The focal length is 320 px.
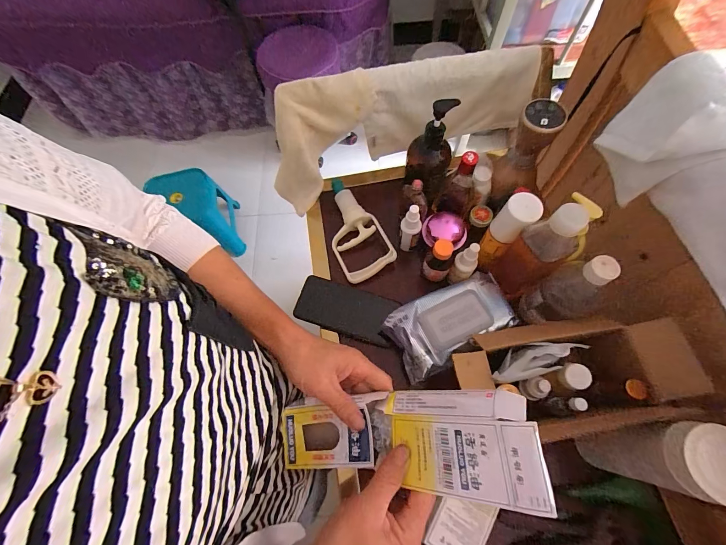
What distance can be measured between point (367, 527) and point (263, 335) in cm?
19.0

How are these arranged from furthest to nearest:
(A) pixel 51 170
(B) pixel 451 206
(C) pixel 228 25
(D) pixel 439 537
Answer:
(C) pixel 228 25 > (B) pixel 451 206 > (D) pixel 439 537 > (A) pixel 51 170

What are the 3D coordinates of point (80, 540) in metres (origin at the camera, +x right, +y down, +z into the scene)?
(-0.122, 0.116, 0.137)

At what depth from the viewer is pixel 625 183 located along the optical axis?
41.4 cm

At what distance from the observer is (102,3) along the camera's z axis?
4.620 ft

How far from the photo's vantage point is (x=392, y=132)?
584 millimetres

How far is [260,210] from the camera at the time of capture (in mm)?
1608

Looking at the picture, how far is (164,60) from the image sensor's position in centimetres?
148.9

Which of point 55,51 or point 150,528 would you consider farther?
point 55,51

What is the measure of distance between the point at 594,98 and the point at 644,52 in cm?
9.7

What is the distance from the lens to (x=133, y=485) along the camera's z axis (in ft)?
0.53

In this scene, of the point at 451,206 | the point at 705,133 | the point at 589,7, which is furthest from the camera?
the point at 589,7

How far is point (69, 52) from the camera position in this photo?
1480 millimetres

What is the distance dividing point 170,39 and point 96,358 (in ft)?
6.00

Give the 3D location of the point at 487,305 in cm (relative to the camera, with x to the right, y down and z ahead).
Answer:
(18.3, 4.8, 46.5)

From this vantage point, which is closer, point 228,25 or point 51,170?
point 51,170

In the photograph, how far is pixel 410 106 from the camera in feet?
1.77

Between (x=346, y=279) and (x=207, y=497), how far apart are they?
38.8cm

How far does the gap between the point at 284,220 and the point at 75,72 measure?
123.8cm

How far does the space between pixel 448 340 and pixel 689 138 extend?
34.1 cm

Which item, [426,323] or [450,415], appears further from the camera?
[426,323]

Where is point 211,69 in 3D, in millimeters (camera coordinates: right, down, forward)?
(-710, -955, 1488)

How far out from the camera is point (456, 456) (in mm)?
254
